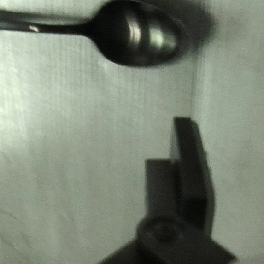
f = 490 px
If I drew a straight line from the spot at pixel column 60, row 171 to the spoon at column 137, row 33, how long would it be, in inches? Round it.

The distance is about 5 inches.

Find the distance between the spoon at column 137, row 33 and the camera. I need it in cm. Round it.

Estimated at 29 centimeters.

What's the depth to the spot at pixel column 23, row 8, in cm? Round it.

Approximately 32 centimeters.

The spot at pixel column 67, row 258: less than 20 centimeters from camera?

Nope.

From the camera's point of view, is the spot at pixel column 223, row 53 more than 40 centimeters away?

Nope.

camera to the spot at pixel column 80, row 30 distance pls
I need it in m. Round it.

Its depth is about 0.30 meters.

